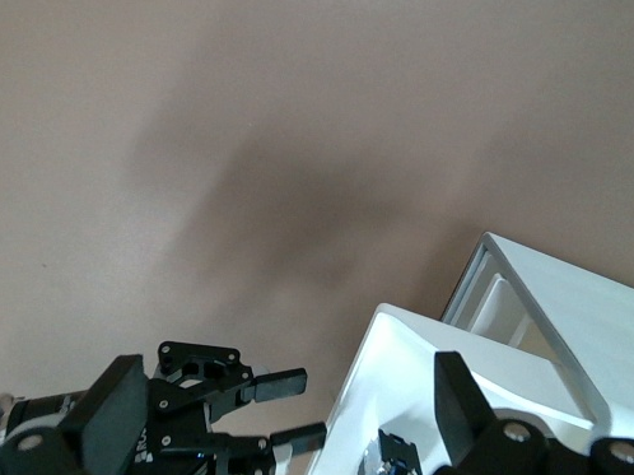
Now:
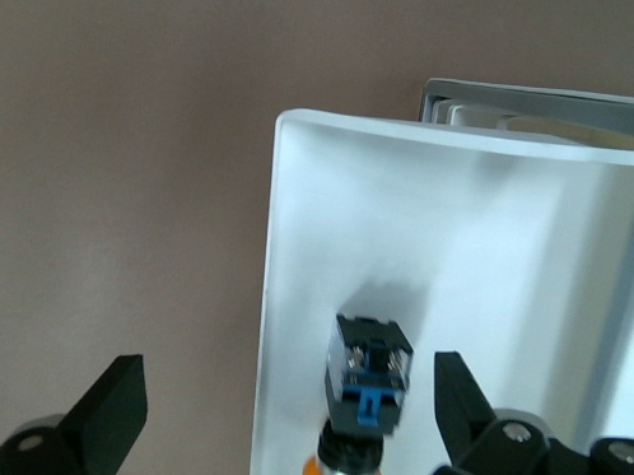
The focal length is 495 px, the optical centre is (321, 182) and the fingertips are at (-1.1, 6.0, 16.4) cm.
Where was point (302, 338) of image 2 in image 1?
[352, 434]
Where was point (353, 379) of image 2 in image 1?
out of view
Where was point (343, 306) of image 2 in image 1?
[384, 424]
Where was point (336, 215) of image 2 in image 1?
[396, 370]
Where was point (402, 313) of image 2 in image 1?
[421, 439]
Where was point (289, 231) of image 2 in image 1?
[365, 372]
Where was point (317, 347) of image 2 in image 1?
[360, 442]
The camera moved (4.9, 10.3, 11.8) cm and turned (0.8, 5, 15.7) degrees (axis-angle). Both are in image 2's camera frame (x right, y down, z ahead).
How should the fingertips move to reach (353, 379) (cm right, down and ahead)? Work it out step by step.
Same point in image 1: out of view, so can't triangulate
Estimated depth: about 19.9 cm
Right of the camera = (x - centre x) * depth / focal length = (353 - 321) * 19.9 / 495 = 1.3 cm
Down from the camera = (y - centre y) * depth / focal length = (379 - 182) * 19.9 / 495 = 7.9 cm
From the fingertips = (right, down, depth) - fingertips = (1.3, 7.9, 19.9) - (-1.1, 6.0, 16.4) = (2.4, 1.9, 3.5) cm
Would closing now pinch that exact spot? no
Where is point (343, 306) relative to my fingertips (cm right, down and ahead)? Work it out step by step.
Same point in image 1: (384, 424)
Lens distortion: small
Without the rotation = (384, 424) rotated by (-0.8, -5, -15.7) degrees = (405, 409)
Parallax in y = 409 - 306 = 103 px
Pixels from centre = 409 - 182 = 227 px
Depth = (focal length * move down - pixels from centre * move ahead) / parallax = (495 * 10.3 - 227 * 11.8) / 103 = (5098.5 - 2678.6) / 103 = 2419.9 / 103 = 23.5 cm
Right of the camera = (x - centre x) * depth / focal length = (343 - 321) * 23.5 / 495 = 1.0 cm
Down from the camera = (y - centre y) * depth / focal length = (306 - 182) * 23.5 / 495 = 5.9 cm
From the fingertips = (right, down, depth) - fingertips = (1.0, 5.9, 23.5) - (-1.1, 6.0, 16.4) = (2.1, -0.1, 7.1) cm
Would closing now pinch that exact spot? no
